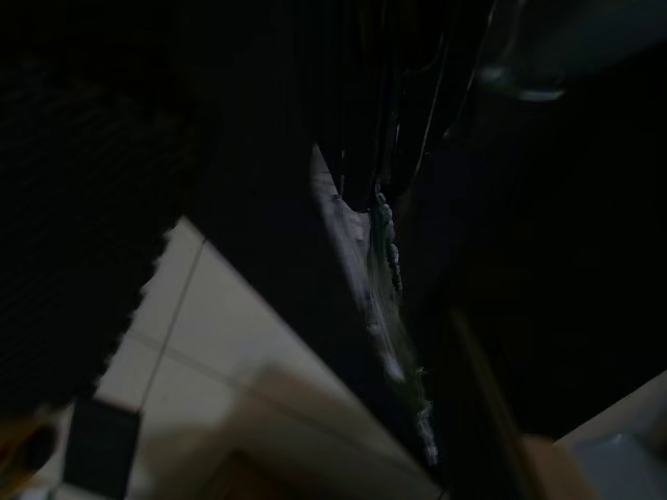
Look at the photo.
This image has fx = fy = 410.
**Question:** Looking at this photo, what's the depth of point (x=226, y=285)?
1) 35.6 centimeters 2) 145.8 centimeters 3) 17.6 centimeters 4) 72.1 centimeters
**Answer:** 4)

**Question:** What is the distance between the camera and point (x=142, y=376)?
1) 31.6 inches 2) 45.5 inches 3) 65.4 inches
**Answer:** 1)

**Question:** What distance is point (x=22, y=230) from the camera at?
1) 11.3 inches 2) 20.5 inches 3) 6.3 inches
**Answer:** 2)

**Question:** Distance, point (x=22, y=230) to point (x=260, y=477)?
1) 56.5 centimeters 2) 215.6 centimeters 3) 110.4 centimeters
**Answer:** 1)

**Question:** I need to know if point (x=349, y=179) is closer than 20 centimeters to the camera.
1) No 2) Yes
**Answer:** 2)

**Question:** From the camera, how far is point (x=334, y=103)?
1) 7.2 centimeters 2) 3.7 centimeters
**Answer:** 1)

